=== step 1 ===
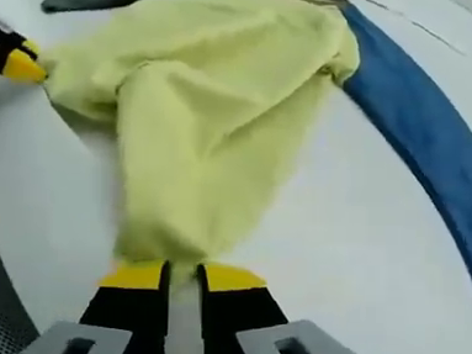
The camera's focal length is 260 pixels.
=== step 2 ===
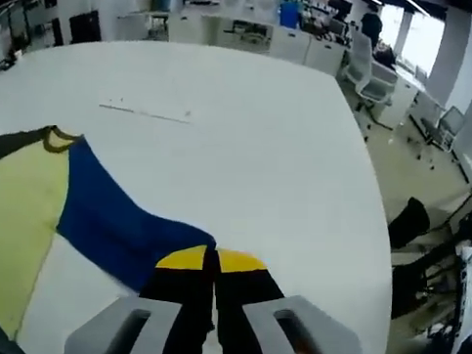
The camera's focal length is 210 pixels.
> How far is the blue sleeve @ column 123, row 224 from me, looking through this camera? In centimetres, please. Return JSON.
{"value_cm": 27.5}
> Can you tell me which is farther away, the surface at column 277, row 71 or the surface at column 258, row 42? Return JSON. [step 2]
{"value": "surface at column 258, row 42"}
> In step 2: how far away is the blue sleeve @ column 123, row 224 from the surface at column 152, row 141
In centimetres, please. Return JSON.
{"value_cm": 19.1}
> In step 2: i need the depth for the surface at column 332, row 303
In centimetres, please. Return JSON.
{"value_cm": 24.4}
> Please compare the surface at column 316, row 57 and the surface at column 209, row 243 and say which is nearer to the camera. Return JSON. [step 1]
{"value": "surface at column 209, row 243"}
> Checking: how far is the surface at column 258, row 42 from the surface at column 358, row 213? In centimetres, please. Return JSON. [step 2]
{"value_cm": 420.4}
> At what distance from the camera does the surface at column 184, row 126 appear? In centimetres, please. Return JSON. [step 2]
{"value_cm": 43.7}
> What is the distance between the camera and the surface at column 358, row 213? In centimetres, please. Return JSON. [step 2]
{"value_cm": 35.3}
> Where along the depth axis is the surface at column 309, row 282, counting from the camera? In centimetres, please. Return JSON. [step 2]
{"value_cm": 26.5}
